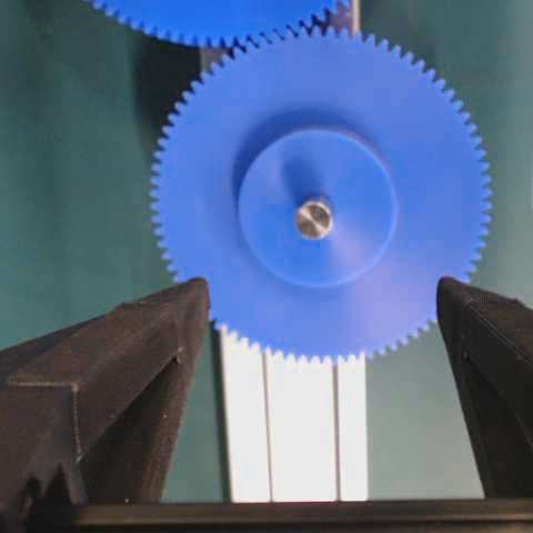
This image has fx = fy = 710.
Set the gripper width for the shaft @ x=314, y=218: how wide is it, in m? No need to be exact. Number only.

0.01

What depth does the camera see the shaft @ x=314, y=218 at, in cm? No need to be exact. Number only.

23

